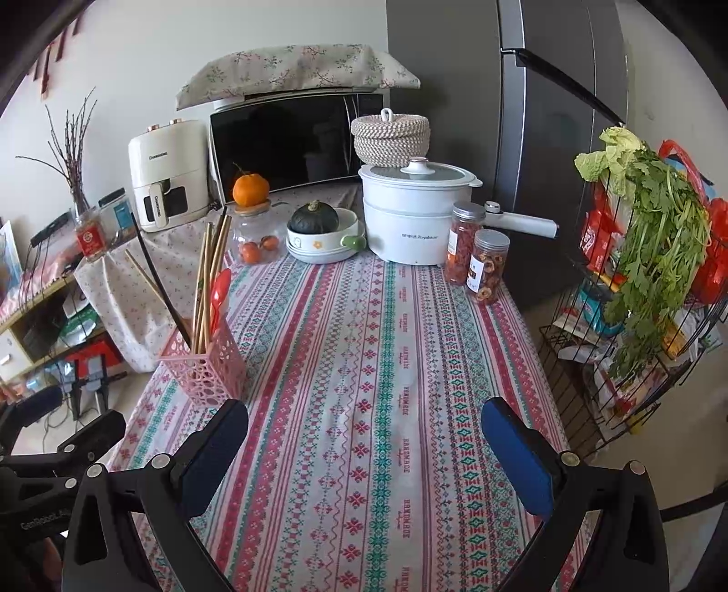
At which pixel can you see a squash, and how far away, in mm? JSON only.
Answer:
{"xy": [313, 218], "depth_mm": 518}

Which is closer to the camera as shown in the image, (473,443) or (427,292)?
(473,443)

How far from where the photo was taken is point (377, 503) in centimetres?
22.7

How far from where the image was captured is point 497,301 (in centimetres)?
45.7

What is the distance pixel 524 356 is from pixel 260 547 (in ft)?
1.322

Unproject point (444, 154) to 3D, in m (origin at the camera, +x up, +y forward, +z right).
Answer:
(0.486, 0.695, 0.229)

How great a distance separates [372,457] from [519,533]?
175 mm

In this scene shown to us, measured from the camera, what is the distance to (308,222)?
517 mm

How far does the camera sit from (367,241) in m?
0.576

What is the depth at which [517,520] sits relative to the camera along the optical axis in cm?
19.0

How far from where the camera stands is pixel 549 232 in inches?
19.15

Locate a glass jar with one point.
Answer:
[254,236]

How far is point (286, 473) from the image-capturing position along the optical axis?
252 mm

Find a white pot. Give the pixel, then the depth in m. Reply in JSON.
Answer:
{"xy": [418, 215], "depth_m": 0.454}

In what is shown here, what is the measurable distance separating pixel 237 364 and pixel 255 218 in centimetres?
34.2

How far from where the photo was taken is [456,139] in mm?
629

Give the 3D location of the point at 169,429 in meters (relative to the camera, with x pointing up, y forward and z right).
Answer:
(-0.143, 0.280, -0.258)

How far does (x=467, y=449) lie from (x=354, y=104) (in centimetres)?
74.5

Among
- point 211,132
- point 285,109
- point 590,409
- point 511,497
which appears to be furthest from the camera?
point 285,109

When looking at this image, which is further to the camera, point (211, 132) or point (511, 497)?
point (211, 132)
